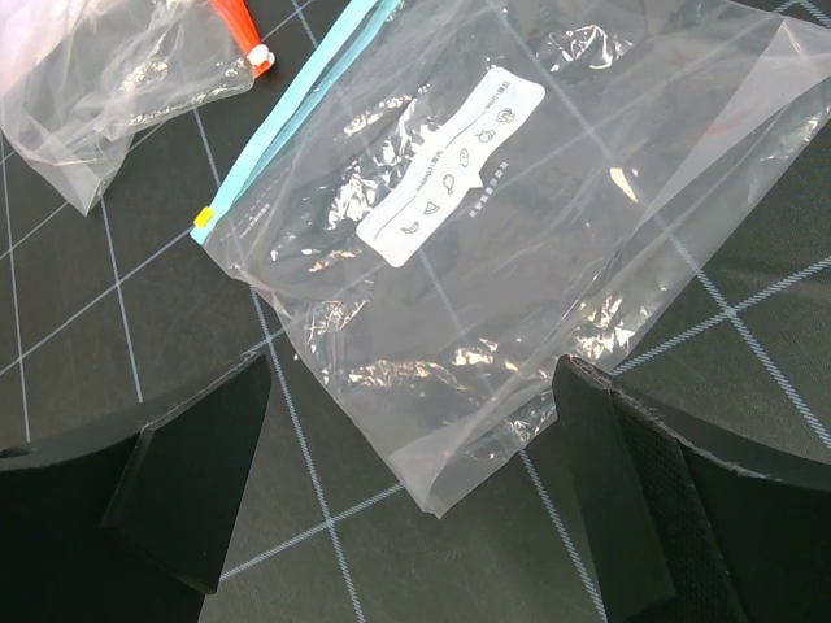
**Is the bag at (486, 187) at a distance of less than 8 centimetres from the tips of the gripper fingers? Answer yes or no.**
no

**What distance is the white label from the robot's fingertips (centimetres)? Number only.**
16.2

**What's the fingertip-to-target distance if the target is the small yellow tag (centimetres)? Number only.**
24.1

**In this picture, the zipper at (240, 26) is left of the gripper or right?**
left

